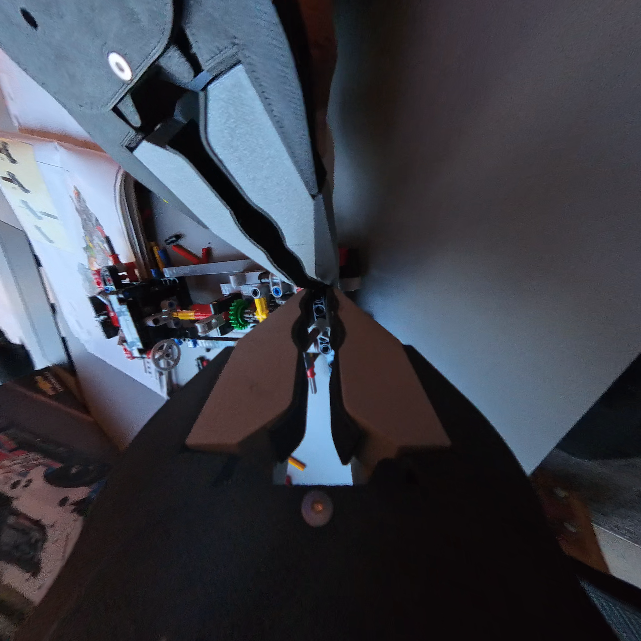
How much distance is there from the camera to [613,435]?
23.8 centimetres

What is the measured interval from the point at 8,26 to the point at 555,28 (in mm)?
177

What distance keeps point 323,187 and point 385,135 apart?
0.224 ft

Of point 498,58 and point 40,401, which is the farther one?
point 40,401

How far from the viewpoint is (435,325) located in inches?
6.30

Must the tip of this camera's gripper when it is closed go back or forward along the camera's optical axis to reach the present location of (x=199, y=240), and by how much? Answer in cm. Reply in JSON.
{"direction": "forward", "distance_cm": 6.9}

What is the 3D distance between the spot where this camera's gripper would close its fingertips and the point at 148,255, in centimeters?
18.6

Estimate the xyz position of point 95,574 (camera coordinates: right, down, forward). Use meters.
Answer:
(-0.037, 0.041, 0.044)

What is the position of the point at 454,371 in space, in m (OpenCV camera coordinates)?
(0.082, 0.031, 0.165)

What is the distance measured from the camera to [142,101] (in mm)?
88

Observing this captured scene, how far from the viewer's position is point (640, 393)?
0.677ft

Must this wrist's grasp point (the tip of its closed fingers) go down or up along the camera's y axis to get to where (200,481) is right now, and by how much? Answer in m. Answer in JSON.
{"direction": "down", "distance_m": 0.049}

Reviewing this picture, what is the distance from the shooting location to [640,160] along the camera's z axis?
102mm

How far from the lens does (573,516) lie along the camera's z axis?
2.491 ft

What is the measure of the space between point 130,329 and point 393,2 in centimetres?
23.4

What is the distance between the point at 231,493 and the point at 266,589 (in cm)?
1.6

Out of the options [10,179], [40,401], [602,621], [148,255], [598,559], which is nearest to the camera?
[602,621]

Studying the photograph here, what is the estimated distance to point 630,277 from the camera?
0.378ft

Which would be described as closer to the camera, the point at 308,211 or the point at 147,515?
the point at 147,515

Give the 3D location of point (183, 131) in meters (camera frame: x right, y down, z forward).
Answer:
(-0.049, -0.068, 0.097)

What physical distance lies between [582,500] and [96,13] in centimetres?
129.8

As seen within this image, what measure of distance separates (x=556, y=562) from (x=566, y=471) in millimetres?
1147

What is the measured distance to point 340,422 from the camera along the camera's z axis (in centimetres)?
7.4

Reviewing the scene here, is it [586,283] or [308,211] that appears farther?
[586,283]

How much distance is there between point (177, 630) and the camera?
3.7cm

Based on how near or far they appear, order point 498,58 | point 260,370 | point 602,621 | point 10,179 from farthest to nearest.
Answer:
point 10,179 > point 498,58 > point 260,370 > point 602,621

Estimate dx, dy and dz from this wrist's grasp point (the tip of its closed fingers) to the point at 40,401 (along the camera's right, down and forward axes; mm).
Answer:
(-495, 159, 323)
